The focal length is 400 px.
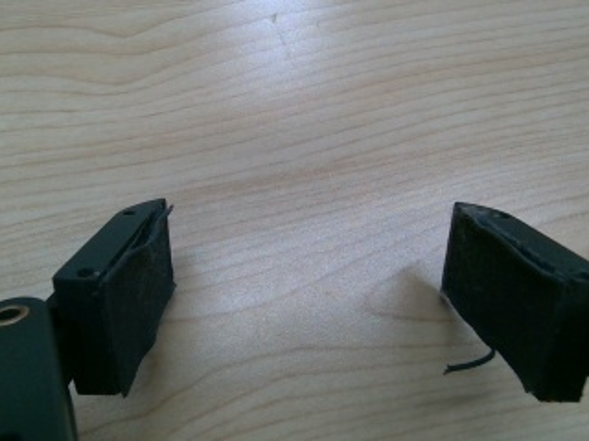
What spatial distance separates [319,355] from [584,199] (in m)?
0.098

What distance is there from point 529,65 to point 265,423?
0.157m

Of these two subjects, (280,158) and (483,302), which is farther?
(280,158)

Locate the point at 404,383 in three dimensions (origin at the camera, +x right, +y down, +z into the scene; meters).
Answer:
(0.027, 0.040, 0.100)

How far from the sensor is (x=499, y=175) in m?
0.132

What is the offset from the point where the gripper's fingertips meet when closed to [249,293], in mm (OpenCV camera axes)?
(-14, 12, -6)

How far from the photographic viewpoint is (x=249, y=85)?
0.141 m

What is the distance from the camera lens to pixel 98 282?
6.1 cm

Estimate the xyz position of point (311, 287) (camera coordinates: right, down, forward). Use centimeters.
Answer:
(0.5, 1.8, 11.0)

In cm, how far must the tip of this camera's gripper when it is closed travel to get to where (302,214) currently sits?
1.1

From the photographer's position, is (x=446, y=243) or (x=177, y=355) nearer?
(x=177, y=355)

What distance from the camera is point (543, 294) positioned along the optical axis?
6.8cm

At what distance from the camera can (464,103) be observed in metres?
0.145

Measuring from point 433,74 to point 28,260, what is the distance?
0.148 metres

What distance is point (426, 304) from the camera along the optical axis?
11.0 cm

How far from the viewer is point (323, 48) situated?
15.2cm

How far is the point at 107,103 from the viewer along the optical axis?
13.3 cm

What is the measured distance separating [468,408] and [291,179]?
0.253ft

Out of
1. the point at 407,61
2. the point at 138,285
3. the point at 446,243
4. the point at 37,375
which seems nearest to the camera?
the point at 37,375

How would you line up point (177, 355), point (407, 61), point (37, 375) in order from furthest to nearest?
1. point (407, 61)
2. point (177, 355)
3. point (37, 375)

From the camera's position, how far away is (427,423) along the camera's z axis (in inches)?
3.80

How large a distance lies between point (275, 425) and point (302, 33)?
0.444 feet

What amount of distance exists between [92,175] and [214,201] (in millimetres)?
39

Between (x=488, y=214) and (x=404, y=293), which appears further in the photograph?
(x=404, y=293)

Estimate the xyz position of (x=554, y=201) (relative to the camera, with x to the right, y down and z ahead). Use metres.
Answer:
(0.081, -0.006, 0.129)

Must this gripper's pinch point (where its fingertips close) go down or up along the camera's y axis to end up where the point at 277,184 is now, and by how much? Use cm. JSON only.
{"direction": "up", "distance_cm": 1.9}

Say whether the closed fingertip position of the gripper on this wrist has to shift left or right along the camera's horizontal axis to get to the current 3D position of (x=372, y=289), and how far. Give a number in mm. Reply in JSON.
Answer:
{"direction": "right", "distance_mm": 19}
